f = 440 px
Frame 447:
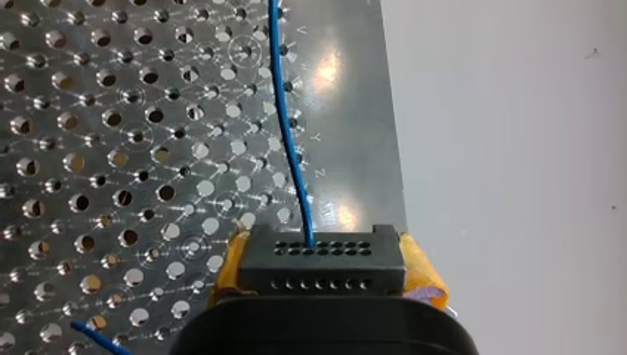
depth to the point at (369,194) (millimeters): 255
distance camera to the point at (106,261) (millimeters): 220
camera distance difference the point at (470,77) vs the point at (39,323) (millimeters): 74
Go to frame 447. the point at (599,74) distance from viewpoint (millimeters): 313
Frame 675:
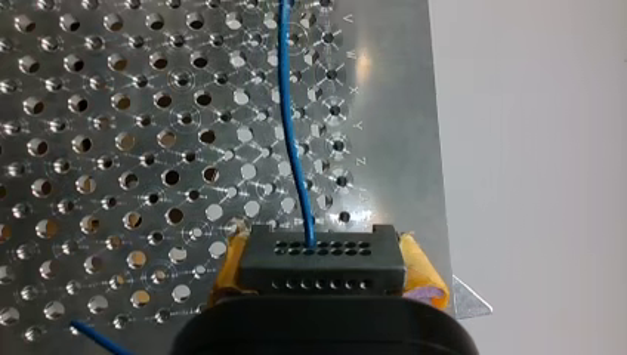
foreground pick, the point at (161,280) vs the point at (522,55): point at (161,280)
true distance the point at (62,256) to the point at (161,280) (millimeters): 48
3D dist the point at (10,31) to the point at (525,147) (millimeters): 294
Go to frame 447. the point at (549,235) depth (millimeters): 302
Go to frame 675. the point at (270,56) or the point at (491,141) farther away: point at (491,141)
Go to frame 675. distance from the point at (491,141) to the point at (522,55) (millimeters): 59
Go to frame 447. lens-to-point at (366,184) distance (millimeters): 255
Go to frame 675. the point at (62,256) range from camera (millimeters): 219
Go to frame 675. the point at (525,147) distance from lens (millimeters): 285
